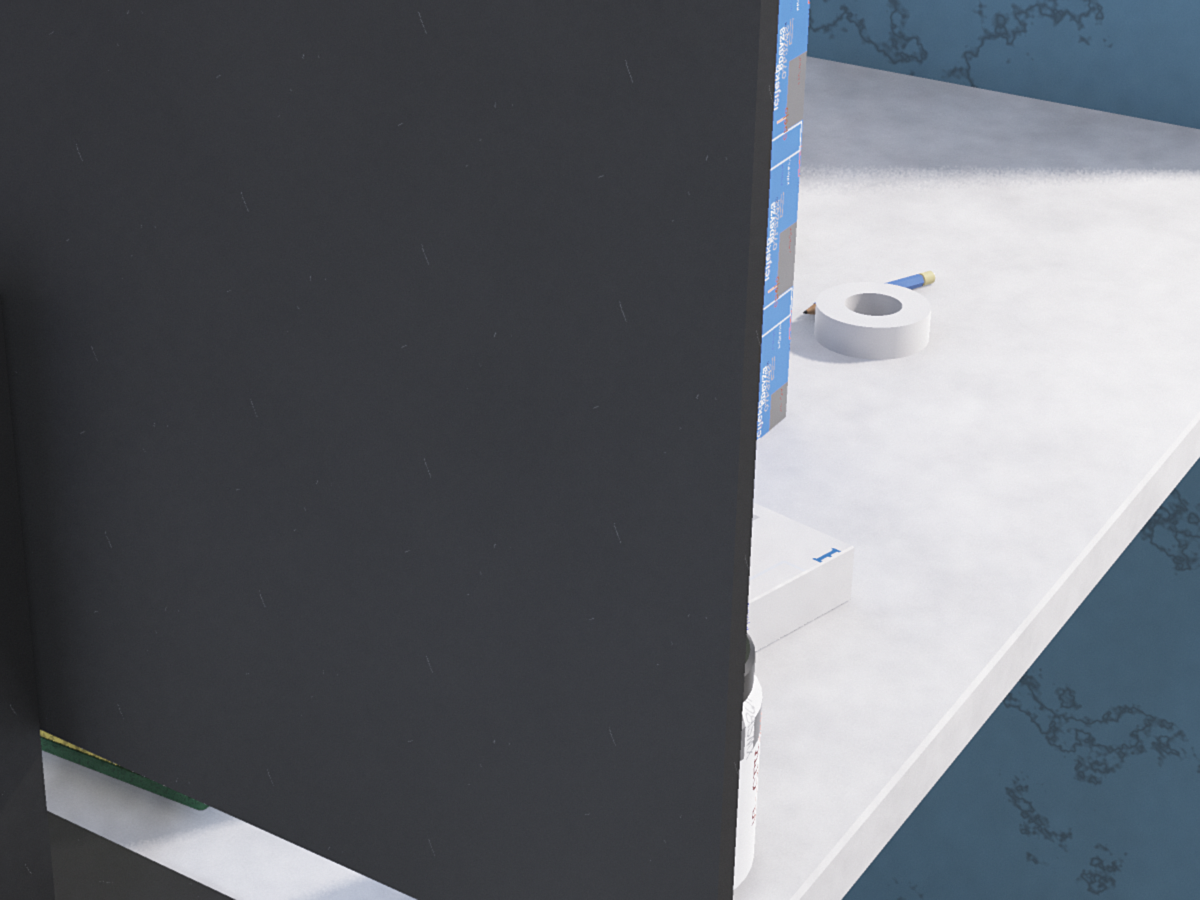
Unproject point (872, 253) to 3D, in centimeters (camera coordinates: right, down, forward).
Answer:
(16.2, -11.7, 154.2)

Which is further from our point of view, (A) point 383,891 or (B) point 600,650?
(A) point 383,891

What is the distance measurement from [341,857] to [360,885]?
0.213m

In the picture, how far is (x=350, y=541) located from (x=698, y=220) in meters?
0.162

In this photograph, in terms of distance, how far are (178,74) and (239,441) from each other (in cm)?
10.4

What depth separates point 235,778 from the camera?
779 millimetres

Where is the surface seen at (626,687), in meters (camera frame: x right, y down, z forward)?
(0.007, 0.061, 0.672)

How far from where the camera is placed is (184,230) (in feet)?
2.313

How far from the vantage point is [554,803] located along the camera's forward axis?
2.306ft

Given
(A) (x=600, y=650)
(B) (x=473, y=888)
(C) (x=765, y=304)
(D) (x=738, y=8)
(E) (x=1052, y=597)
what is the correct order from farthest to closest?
(C) (x=765, y=304), (E) (x=1052, y=597), (B) (x=473, y=888), (A) (x=600, y=650), (D) (x=738, y=8)

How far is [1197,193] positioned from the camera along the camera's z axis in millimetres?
1643

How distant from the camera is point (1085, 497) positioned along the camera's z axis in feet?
4.151

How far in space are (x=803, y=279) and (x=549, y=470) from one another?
2.825 ft

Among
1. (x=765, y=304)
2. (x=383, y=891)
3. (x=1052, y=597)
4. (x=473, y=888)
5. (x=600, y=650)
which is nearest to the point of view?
(x=600, y=650)

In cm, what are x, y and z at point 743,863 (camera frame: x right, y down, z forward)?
(5.3, 15.3, 96.4)

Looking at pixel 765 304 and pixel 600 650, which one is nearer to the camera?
pixel 600 650

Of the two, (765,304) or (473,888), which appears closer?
(473,888)

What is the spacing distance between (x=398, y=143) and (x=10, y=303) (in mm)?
167

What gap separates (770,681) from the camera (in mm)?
1107

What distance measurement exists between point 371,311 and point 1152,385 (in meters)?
0.791

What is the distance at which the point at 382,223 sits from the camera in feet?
2.172

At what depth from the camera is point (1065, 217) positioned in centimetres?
160.1

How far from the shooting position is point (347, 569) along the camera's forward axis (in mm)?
717
